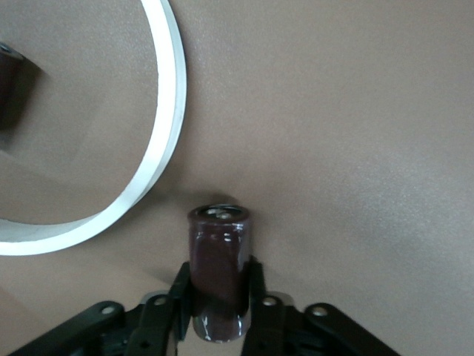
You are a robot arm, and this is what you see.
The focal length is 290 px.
- Determine the physical width of the dark brown cylindrical electrolytic capacitor at column 218, row 260. In cm, please.
= 2.7
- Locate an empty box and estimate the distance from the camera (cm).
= not in frame
